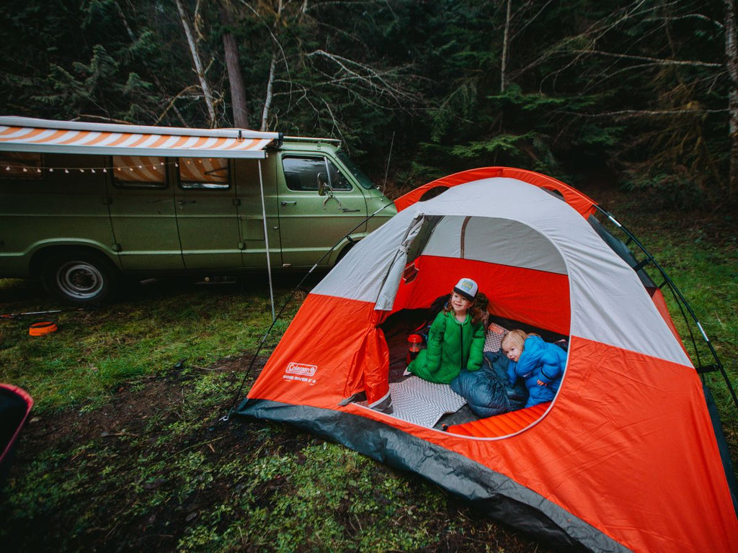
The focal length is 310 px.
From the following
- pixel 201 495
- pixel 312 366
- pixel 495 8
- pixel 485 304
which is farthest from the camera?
pixel 495 8

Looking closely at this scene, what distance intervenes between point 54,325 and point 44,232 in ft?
3.98

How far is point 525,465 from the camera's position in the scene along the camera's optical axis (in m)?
1.83

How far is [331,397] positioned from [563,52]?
9302mm

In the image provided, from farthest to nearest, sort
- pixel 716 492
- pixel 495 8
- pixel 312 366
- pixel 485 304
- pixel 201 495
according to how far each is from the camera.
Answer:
pixel 495 8, pixel 485 304, pixel 312 366, pixel 201 495, pixel 716 492

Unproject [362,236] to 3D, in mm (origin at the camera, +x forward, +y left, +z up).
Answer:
(4828, 95, 619)

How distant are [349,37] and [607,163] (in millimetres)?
8092

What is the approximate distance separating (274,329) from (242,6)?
8.05m

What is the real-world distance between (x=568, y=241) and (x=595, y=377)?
2.84 feet

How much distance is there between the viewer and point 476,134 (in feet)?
29.9

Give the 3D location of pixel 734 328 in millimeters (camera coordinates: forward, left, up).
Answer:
(3686, -4320, -617)

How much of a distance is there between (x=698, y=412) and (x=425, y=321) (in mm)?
2571

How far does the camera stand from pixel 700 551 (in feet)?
4.73

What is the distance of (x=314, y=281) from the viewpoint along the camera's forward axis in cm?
556

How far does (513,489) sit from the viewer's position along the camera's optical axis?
1769mm

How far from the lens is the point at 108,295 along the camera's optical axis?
448 cm

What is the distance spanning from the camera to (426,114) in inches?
356

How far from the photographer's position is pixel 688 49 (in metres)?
7.15

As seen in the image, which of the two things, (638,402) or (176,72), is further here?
(176,72)

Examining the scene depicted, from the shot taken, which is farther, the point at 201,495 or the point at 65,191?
the point at 65,191

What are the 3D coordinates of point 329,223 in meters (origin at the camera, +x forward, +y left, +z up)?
(4.75, 0.61, 0.81)

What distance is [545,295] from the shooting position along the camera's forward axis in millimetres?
3654

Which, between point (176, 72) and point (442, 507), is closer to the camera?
point (442, 507)
